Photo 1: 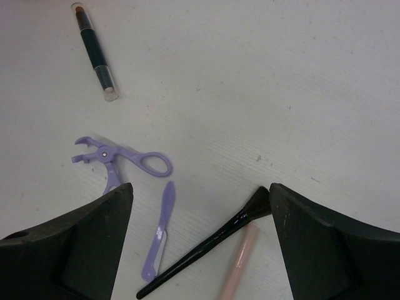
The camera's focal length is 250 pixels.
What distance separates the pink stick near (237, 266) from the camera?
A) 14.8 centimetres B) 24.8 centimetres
B)
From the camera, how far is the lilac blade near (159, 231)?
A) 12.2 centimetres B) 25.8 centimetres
B)
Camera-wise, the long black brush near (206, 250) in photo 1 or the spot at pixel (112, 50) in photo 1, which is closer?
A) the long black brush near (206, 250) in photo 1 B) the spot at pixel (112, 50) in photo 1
A)
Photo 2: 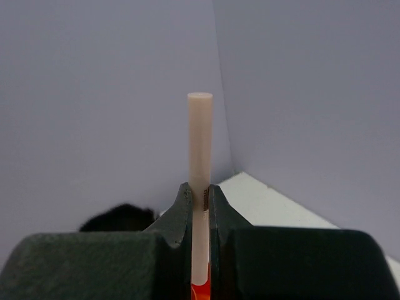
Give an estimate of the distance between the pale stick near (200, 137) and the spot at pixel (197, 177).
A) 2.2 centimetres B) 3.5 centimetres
A)
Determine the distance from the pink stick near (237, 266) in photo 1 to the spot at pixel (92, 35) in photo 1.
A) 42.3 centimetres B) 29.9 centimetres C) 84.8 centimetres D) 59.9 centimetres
B)
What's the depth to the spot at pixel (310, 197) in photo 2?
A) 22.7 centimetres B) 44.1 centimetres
B)
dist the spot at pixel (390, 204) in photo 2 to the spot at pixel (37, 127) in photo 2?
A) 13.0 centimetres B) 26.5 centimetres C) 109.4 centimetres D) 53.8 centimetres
D)
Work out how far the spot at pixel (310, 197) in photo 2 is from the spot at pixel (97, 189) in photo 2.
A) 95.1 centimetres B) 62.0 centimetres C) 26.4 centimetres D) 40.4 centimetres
D)
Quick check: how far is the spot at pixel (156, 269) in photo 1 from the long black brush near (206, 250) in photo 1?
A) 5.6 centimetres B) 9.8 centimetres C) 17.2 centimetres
A)
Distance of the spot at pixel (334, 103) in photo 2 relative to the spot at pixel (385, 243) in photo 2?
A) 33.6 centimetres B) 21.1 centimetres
B)
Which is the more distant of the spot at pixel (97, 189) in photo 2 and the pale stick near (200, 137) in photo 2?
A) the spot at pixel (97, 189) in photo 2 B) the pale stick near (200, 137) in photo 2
A)
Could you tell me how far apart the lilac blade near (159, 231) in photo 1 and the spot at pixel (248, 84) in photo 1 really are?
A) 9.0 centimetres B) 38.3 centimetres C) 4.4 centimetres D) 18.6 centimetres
D)
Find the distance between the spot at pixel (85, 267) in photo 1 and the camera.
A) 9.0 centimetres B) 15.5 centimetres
A)
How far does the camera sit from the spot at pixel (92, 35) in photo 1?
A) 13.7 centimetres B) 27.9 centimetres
B)
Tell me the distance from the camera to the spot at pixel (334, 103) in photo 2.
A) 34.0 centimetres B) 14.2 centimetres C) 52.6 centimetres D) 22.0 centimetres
A)
